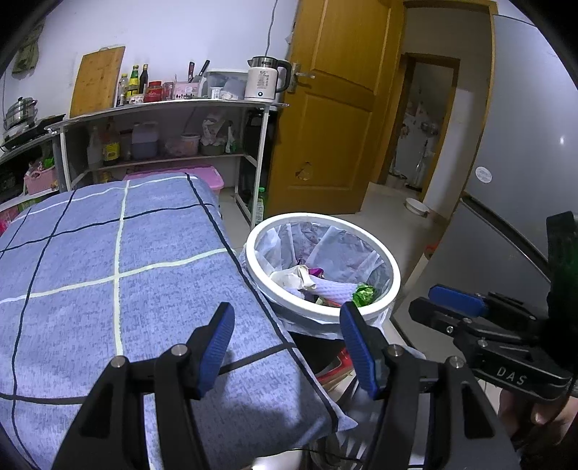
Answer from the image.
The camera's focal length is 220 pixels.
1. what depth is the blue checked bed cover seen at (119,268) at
0.229 m
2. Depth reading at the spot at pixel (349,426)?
0.157 m
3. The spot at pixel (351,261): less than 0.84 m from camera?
yes
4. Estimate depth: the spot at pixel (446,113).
1.555 m
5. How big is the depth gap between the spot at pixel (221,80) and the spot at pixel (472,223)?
0.377 m
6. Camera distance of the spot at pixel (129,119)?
0.857 m
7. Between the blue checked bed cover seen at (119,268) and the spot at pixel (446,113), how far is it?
2.738 m
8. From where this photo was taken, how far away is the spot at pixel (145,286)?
0.219 m
